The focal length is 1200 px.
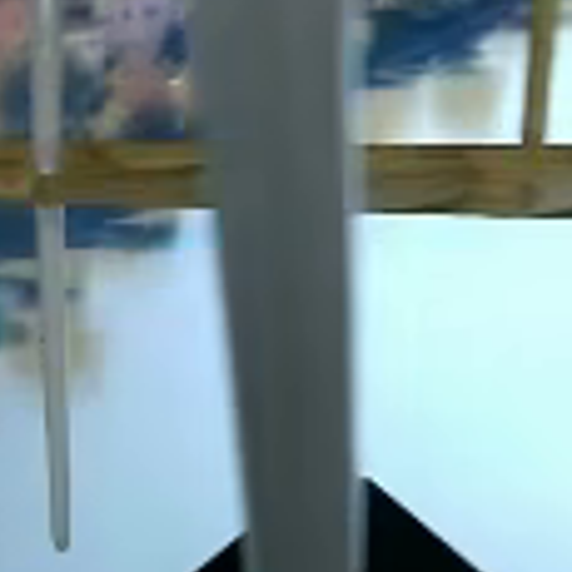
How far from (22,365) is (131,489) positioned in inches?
2.40

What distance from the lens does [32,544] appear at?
0.44 meters

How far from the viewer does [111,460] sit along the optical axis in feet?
1.38

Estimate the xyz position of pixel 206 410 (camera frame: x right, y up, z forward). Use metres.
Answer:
(-0.027, -0.042, 0.402)

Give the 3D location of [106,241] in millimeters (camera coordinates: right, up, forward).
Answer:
(-61, 15, 410)

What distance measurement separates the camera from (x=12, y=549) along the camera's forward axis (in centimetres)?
44.3

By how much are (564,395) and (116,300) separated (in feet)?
0.51

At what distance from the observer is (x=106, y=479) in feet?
1.39

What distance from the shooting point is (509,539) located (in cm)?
36.5

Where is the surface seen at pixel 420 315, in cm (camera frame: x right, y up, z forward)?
(4.2, -0.9, 37.0)

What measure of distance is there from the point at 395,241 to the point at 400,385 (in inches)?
1.79

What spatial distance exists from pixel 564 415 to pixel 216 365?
0.380 ft

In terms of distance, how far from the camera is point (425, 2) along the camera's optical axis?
0.35 meters

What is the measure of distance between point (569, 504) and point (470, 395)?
1.75 inches

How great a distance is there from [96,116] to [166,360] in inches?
3.33

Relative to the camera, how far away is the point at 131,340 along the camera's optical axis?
412 mm

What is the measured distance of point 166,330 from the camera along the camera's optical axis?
405 millimetres

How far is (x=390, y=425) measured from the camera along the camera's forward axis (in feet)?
1.24
